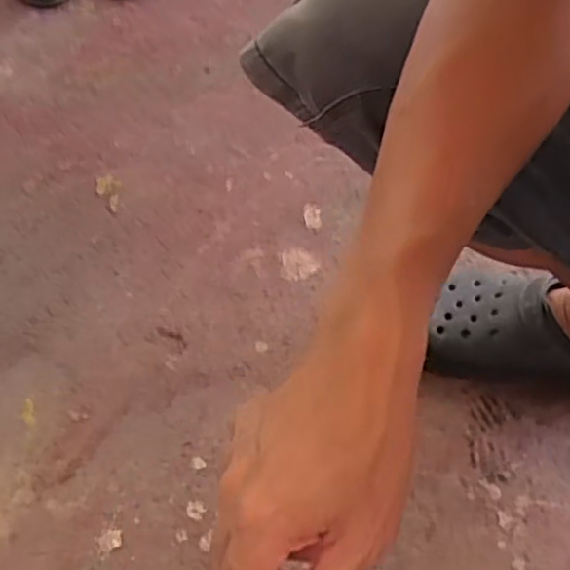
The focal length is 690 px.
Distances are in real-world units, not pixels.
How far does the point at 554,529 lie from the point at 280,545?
39.9cm

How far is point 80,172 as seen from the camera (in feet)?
2.565

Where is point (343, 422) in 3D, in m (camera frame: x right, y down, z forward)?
(0.025, 0.060, 0.304)

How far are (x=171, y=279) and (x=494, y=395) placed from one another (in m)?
0.341

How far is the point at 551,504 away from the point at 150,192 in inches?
20.02

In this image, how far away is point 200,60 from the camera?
88.6 centimetres

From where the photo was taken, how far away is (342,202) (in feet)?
2.581

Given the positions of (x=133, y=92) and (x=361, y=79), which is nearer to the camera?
(x=361, y=79)

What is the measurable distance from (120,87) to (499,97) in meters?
0.654

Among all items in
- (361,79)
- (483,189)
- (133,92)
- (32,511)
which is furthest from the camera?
(133,92)

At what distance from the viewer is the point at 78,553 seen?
0.573 meters

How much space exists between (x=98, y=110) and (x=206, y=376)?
1.244 ft

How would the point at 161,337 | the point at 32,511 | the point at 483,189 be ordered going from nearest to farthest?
the point at 483,189
the point at 32,511
the point at 161,337

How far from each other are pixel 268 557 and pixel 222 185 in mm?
537

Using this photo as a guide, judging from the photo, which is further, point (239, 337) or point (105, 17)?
point (105, 17)

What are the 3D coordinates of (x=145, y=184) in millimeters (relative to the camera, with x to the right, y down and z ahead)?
(-159, -114, 775)

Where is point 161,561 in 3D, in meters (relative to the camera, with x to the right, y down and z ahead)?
(-0.103, 0.230, 0.571)

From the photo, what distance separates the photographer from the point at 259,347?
26.82 inches

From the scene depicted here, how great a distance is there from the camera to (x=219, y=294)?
711mm

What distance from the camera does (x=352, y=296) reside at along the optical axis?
31.7cm

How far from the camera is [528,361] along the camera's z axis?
636mm

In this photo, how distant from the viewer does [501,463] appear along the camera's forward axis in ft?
2.081
